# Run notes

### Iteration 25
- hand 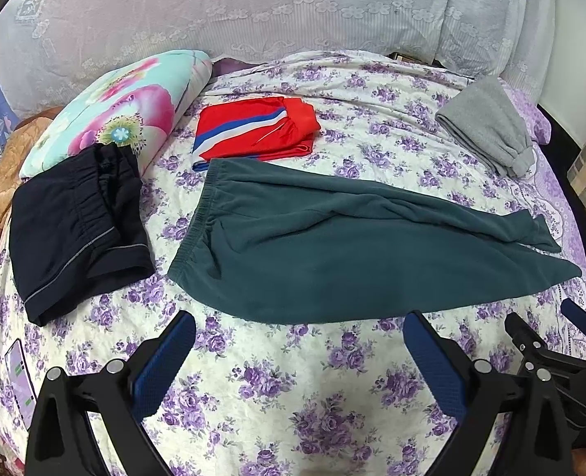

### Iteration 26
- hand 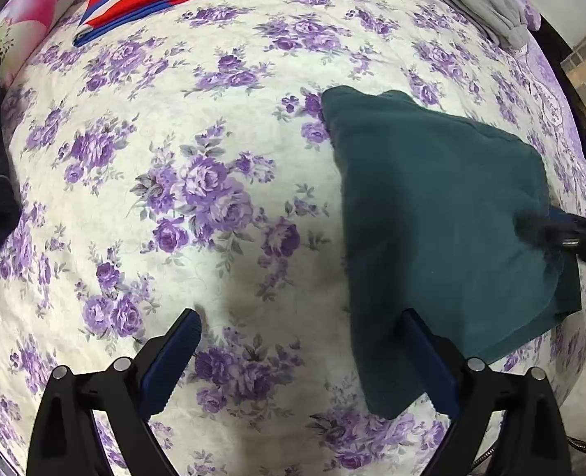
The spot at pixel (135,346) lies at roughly 109 millimeters from the camera.
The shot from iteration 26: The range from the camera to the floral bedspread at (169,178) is 129 millimeters.
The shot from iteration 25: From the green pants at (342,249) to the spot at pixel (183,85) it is 485 millimeters.
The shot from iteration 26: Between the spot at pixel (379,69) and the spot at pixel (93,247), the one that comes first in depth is the spot at pixel (93,247).
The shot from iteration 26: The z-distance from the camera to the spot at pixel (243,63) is 148 millimeters.
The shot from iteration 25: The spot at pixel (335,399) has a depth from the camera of 223 millimeters.
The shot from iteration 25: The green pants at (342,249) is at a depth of 319 millimeters.
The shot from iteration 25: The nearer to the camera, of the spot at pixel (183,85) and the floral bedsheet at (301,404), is the floral bedsheet at (301,404).
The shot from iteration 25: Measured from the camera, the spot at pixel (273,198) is 364 millimeters away.
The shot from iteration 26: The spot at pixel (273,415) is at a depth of 110 millimeters.
